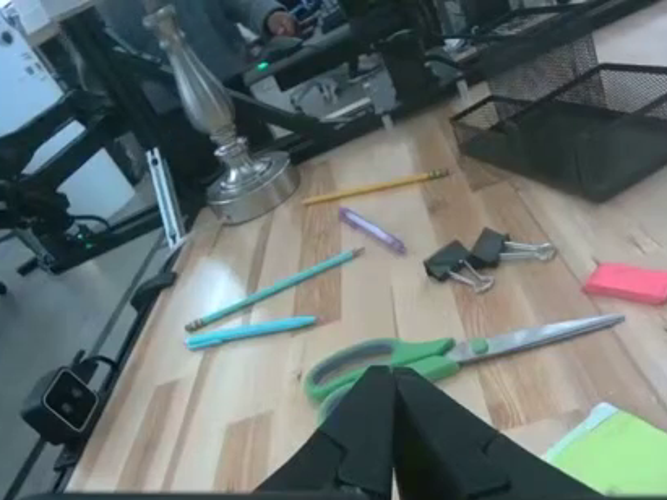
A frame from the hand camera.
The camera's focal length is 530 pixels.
Prompt: So is the pink eraser seen at (640, 284) left of the fingers, or right of them?
Response: Right

Prompt: Camera view: the black organizer seen at (583, 124) left or right of the gripper?
Response: Right

Prompt: Which way in the onboard image, up or down, gets the tool pointing at the black organizer seen at (583, 124)?
Response: Up

Prompt: Looking at this frame, how far are the fingertips from the purple pen seen at (348, 216)?
Response: 17.5 inches

Prompt: How far ahead along the tool axis is the pink eraser seen at (640, 284) from the TCP?
Response: 7.4 inches

